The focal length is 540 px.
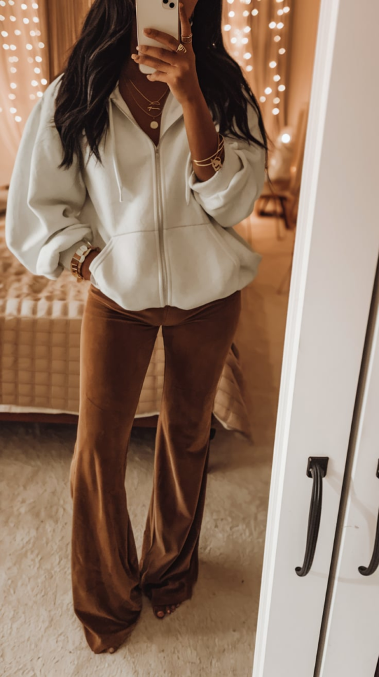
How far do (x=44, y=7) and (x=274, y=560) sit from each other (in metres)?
2.67

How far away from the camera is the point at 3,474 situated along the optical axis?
1712mm

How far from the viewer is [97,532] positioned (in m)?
1.13

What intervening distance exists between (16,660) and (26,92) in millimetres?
2649

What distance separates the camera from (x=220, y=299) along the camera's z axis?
3.39 feet

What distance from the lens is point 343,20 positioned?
36 cm

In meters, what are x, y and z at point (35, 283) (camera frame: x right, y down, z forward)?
(-0.56, -0.20, 1.95)

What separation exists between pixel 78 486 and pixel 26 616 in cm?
42

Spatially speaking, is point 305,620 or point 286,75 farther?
point 286,75

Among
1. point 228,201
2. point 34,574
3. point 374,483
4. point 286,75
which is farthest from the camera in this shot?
point 286,75

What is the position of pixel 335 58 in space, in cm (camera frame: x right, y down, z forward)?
(10, -19, 37)

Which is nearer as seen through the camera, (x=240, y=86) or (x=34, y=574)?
(x=240, y=86)

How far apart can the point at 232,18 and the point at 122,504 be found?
9.98 ft

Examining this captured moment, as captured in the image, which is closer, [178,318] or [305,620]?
[305,620]

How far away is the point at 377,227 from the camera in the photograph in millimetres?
417

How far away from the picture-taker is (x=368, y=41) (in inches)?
14.4

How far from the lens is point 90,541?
44.6 inches

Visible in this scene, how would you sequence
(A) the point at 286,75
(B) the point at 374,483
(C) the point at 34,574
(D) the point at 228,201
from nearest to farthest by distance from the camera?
(B) the point at 374,483, (D) the point at 228,201, (C) the point at 34,574, (A) the point at 286,75

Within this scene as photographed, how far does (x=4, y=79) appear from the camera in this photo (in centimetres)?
278

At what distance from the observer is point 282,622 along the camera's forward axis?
564 mm

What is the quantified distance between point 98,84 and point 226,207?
29 cm

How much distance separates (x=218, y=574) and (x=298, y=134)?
320cm

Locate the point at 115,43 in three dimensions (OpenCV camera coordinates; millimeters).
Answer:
(-120, -473, 863)
